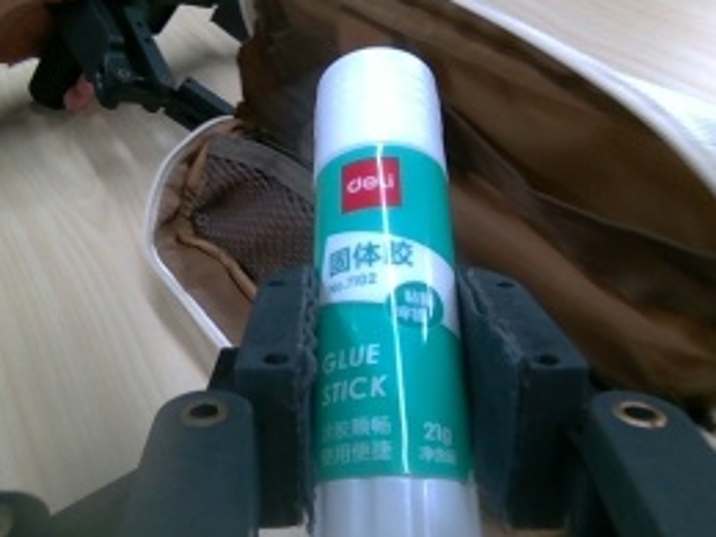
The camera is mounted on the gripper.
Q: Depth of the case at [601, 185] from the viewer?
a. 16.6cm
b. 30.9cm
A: a
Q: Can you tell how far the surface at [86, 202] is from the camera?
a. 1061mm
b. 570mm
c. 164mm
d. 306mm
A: d
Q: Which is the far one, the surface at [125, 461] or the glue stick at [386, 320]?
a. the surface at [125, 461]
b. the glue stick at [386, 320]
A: a
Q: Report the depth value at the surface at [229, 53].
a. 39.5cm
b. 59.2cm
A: a
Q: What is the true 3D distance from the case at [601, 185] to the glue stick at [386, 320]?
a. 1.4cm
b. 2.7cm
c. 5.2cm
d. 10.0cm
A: d
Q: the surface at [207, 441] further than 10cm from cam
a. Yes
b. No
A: b
